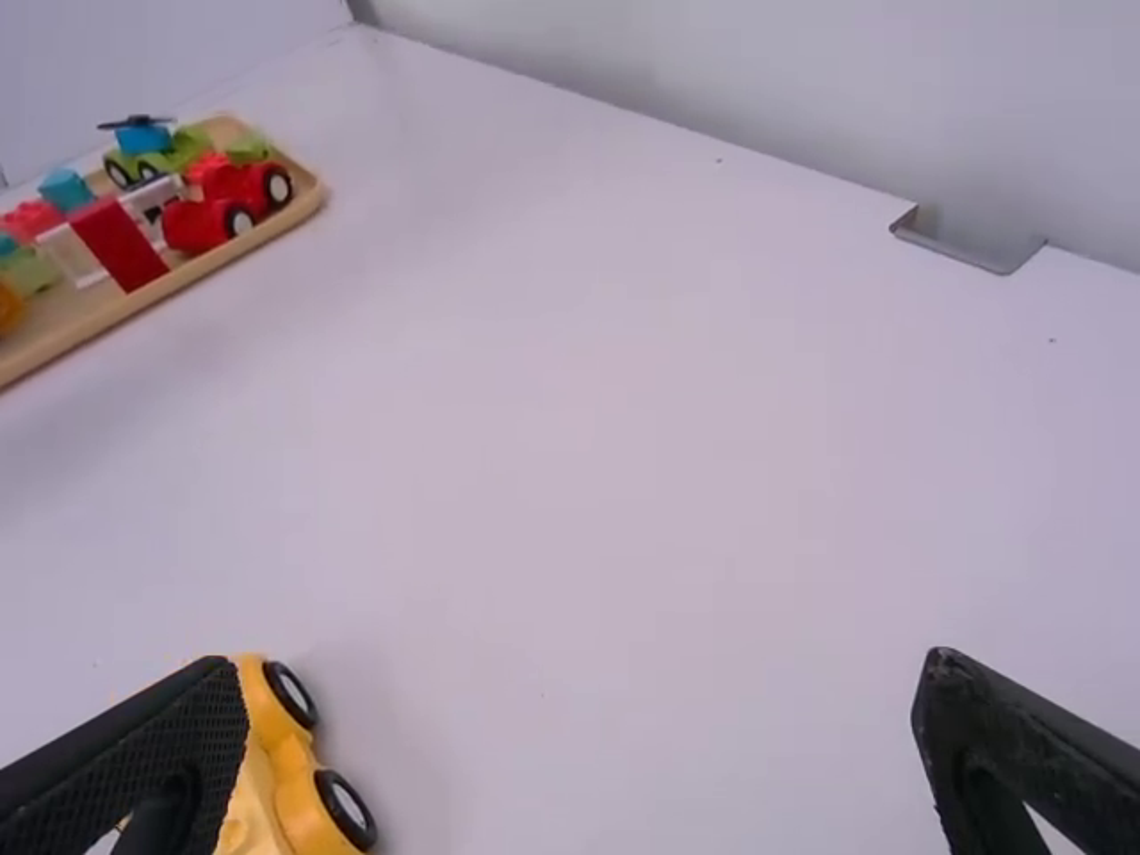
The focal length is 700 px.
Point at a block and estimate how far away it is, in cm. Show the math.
Position in the image: (104, 227)
Endpoints: (100, 259), (137, 229)
Size in the image = √((137 − 100)² + (259 − 229)²) = 48 px
True size ≈ 3.0 cm
Distance = focal length × true size / size in the image = 700 × 3.0 / 48 = 43.8 cm
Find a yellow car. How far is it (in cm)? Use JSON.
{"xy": [294, 806], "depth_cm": 19.6}
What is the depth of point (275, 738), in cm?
21.8
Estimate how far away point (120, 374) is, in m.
0.418
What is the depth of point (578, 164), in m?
0.470
